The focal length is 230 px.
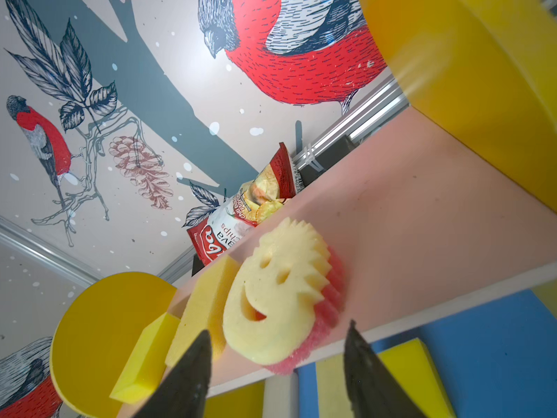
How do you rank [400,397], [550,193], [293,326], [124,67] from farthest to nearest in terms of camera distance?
1. [124,67]
2. [293,326]
3. [550,193]
4. [400,397]

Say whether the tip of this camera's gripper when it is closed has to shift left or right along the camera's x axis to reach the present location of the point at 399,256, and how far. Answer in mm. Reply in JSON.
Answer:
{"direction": "right", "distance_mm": 80}

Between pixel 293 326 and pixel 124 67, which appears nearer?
pixel 293 326

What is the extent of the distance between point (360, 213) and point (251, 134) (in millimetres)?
271

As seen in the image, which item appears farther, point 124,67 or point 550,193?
point 124,67

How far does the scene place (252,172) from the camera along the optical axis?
1.506 ft

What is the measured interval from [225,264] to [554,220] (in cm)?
27.9

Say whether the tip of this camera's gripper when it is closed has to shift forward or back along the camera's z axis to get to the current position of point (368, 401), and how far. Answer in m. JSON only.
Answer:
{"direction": "back", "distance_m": 0.023}

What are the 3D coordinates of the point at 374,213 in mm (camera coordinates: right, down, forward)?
(79, 3, 194)

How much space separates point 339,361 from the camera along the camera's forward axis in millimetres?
403

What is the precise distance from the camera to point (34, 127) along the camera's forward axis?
0.463 metres

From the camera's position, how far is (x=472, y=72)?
9.8 centimetres

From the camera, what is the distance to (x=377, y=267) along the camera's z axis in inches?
6.36

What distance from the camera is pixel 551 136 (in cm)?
7.8

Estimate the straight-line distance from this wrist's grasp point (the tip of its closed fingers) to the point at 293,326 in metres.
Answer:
0.051

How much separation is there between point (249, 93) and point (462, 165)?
0.309 metres

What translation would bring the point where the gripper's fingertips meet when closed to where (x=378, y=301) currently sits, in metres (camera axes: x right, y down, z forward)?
(0.063, 0.005, 0.052)

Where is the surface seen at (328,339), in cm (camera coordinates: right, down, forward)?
(3.3, 8.0, 15.6)

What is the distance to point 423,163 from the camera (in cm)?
18.8

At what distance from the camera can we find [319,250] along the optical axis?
0.168 m

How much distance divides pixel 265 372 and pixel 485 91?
8.26 inches

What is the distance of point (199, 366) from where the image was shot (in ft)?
0.258

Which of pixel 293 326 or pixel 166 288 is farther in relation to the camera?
pixel 166 288

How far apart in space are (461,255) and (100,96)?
545 millimetres

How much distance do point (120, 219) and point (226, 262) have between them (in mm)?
432

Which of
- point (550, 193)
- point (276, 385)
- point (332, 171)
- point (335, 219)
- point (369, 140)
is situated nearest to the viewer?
point (550, 193)

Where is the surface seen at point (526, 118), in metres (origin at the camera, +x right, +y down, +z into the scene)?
(0.090, -0.031, 0.084)
